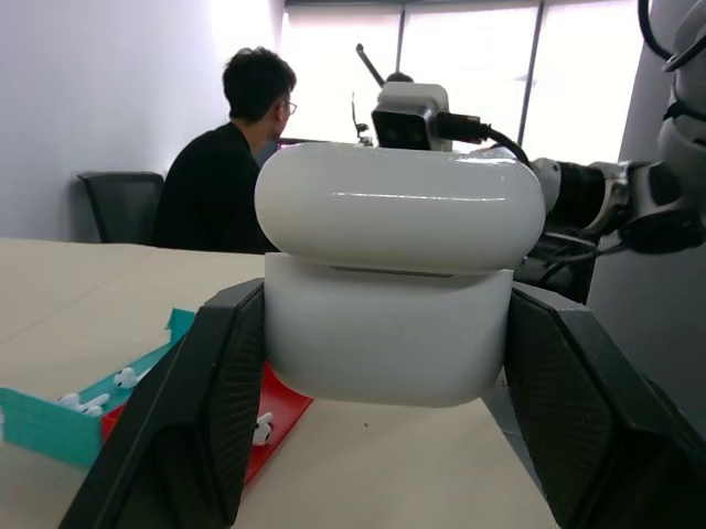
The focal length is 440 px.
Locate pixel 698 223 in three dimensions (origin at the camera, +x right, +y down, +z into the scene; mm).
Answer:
(253, -32, 313)

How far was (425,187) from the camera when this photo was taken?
0.256 ft

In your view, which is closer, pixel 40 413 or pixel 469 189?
pixel 469 189

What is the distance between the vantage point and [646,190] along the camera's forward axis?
0.335 m

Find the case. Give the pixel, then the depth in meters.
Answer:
(388, 276), 0.086 meters

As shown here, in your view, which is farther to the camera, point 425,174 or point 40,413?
point 40,413

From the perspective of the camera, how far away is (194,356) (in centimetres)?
6.7

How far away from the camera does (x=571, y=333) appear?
0.070m

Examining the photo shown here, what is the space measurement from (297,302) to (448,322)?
0.030 m

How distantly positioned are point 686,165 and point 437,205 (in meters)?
0.328

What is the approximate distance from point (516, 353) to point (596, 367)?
0.082 feet

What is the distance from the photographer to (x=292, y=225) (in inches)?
3.12

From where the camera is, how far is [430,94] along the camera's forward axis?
25.5 cm

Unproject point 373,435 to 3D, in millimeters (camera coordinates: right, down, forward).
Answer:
(14, 116, 298)

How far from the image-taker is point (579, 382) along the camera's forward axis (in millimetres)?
64

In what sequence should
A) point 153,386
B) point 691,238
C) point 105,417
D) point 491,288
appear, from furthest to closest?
point 691,238
point 105,417
point 491,288
point 153,386

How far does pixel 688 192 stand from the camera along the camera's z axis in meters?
0.313

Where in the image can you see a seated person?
(226, 165)
